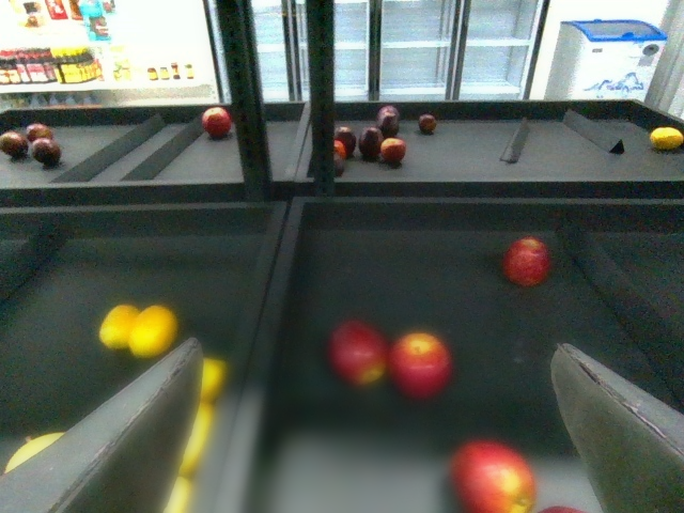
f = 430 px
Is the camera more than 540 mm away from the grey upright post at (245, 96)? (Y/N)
Y

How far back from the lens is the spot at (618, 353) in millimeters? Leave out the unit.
643

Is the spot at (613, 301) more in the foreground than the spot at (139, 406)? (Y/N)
N

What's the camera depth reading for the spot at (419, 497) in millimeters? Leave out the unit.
461

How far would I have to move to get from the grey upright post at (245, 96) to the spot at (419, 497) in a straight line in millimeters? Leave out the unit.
710

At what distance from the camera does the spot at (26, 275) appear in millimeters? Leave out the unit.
841

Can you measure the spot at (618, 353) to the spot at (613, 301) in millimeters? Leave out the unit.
112

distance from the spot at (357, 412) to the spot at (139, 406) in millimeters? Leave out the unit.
522

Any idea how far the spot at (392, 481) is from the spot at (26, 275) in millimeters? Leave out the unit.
808

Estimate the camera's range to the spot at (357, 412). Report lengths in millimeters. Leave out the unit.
564

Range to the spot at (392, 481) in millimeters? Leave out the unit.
483

